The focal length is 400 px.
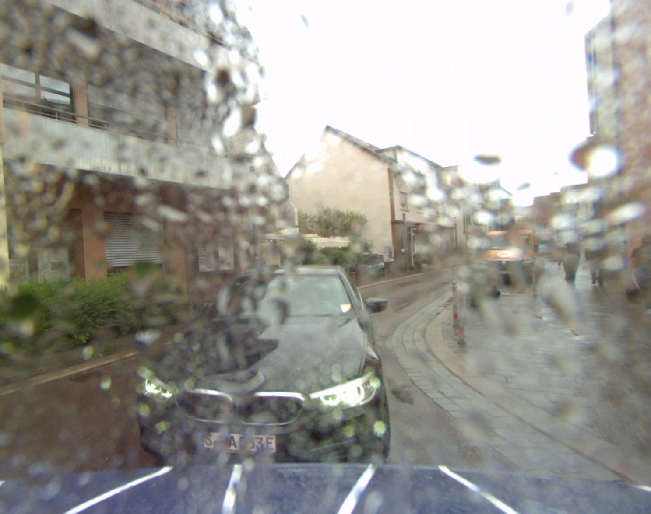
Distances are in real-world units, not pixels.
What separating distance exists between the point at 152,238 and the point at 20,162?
15.8 feet

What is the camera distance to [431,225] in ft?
116

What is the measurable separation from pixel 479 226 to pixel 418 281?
31.5 m

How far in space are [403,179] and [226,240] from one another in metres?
19.1

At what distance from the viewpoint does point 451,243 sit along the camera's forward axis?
1622 inches

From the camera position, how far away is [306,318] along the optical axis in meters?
4.85

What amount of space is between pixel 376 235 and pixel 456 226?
1985 cm

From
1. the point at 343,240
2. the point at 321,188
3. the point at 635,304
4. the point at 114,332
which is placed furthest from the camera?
the point at 321,188

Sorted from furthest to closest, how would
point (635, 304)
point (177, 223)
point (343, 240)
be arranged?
1. point (343, 240)
2. point (177, 223)
3. point (635, 304)

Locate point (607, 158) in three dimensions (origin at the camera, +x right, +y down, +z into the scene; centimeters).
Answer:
(1048, -380, 1832)

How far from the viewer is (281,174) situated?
104 feet

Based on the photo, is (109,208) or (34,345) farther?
(109,208)

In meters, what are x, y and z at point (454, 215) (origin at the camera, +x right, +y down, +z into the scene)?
(12.94, -4.44, 46.51)

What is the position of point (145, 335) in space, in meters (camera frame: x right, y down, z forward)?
(-3.66, 1.59, 7.47)

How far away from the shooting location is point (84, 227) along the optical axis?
938 centimetres

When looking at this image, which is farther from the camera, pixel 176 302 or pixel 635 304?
pixel 635 304

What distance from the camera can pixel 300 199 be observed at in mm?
32406

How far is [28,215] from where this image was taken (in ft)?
26.7

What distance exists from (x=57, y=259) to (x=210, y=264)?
5290mm

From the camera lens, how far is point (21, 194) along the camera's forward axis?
8.05 m

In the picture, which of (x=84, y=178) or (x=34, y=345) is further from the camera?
(x=84, y=178)

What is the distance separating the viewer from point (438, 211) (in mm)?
38135

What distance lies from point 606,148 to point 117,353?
19.4 m
